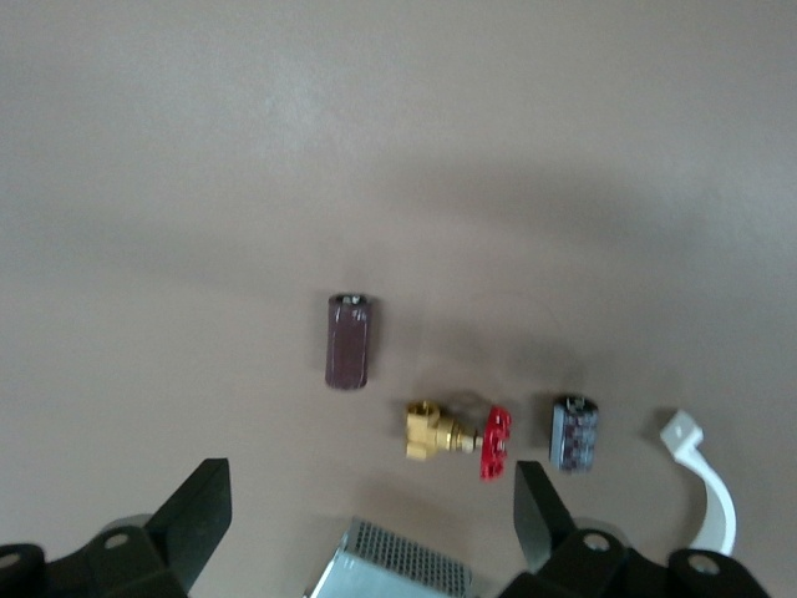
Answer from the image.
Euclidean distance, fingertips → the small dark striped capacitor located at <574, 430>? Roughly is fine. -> around 205 millimetres
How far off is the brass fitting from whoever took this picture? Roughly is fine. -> around 337 millimetres
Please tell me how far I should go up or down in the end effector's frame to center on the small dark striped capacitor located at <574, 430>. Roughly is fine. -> down: 37 millimetres
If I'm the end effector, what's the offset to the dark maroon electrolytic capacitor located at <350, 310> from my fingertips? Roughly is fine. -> left: 23 millimetres / up: 45 millimetres / forward: 150 millimetres
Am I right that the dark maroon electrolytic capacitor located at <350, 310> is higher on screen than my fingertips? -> yes
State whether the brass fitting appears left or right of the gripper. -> right
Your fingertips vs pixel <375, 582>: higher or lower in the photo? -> higher
